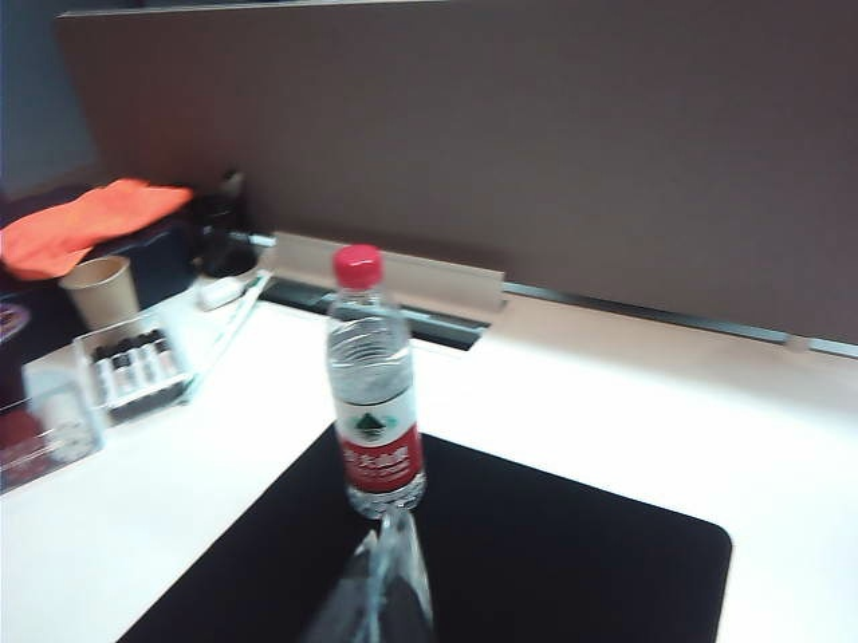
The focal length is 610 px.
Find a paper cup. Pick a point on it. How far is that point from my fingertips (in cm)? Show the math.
Where the fingertips would meet: at (379, 556), depth: about 9.6 cm
Paper cup: at (99, 288), depth: about 70.9 cm
Ahead = object depth - fingertip depth = 70.9 - 9.6 = 61.3 cm
Right of the fingertips: about -38.1 cm
Down from the fingertips: about -7.3 cm
Distance = sqrt(ahead^2 + right^2 + down^2) = sqrt(61.3^2 + (-38.1)^2 + (-7.3)^2) = 72.5 cm
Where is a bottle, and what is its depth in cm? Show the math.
Position in the image: (377, 402)
Edge pixels: (330, 386), (413, 377)
Apparent size = sqrt((413 - 330)^2 + (386 - 377)^2) = 83 px
True size: about 5.9 cm
Distance from the camera = focal length * true size / apparent size = 610 * 5.9 / 83 = 43.4 cm
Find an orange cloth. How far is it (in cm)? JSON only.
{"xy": [81, 221], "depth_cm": 81.2}
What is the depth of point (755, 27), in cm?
50.7
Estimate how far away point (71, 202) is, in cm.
86.5
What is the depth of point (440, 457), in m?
0.546
